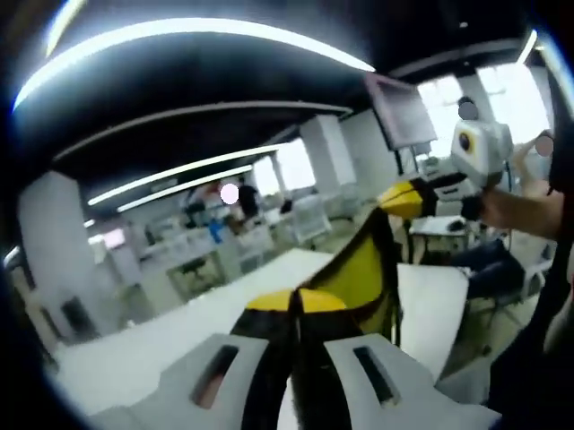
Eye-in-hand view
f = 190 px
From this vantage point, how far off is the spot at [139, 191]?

Maybe 416.0cm.

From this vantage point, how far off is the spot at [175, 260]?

Maybe 205.1cm.

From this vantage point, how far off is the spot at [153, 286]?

Maybe 170.8cm.

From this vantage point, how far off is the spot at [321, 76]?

Maybe 291.6cm.

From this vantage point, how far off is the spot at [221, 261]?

Maybe 242.4cm.

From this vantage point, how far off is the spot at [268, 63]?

Maybe 220.2cm.

